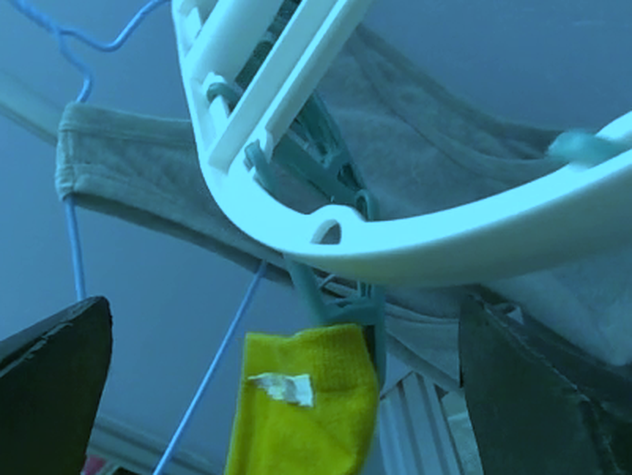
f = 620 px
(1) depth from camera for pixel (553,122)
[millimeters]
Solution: about 559 millimetres
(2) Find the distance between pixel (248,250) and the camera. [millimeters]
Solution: about 329 millimetres
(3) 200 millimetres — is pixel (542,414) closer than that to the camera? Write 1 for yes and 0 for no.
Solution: 1
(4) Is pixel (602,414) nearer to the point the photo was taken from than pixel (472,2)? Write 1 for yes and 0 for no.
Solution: 1
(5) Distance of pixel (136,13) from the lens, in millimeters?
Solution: about 508 millimetres
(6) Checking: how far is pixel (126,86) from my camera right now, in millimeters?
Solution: about 538 millimetres
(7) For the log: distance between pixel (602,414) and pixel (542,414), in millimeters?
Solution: about 17 millimetres
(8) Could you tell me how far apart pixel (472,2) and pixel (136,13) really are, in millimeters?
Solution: about 276 millimetres
